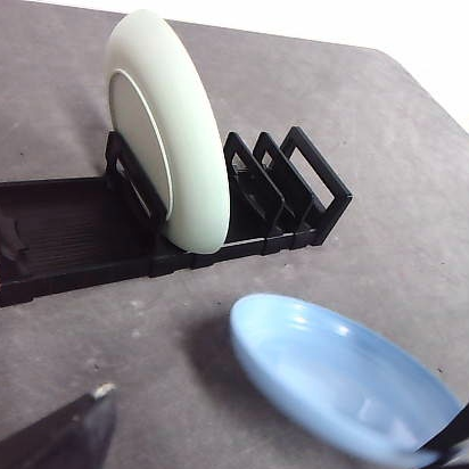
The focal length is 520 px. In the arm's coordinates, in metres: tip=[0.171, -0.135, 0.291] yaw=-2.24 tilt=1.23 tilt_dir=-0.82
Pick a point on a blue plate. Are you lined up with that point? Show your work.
Blue plate: pixel (331, 375)
Spot straight below the gripper: below the image
Error right in the image ≈ 0.112 m
Error up in the image ≈ 0.194 m
Image right, in the arm's axes = (cos(yaw), sin(yaw)) = (cos(-2.24), sin(-2.24)) = (-0.620, -0.784)
Image up, in the arm's axes = (-sin(yaw), cos(yaw)) = (0.784, -0.620)
Move = error right × image right + error up × image up = 0.112 × (-0.620, -0.784) + 0.194 × (0.784, -0.620) = (0.083, -0.208) m
New position = tip + move = (0.171, -0.135) + (0.083, -0.208) = (0.254, -0.343) m
Length of the move = √(0.083² + (-0.208)²) = 0.224 m
Lined up (within 0.02 m)? 0.224 ≥ 0.02, so no
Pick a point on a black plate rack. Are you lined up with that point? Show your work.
Black plate rack: pixel (58, 233)
Spot straight below the gripper: below the image
Error right in the image ≈ -0.137 m
Error up in the image ≈ 0.288 m
Image right, in the arm's axes = (cos(yaw), sin(yaw)) = (cos(-2.24), sin(-2.24)) = (-0.620, -0.784)
Image up, in the arm's axes = (-sin(yaw), cos(yaw)) = (0.784, -0.620)
Move = error right × image right + error up × image up = -0.137 × (-0.620, -0.784) + 0.288 × (0.784, -0.620) = (0.311, -0.071) m
New position = tip + move = (0.171, -0.135) + (0.311, -0.071) = (0.482, -0.206) m
Length of the move = √(0.311² + (-0.071)²) = 0.319 m
Lined up (within 0.02 m)? 0.319 ≥ 0.02, so no
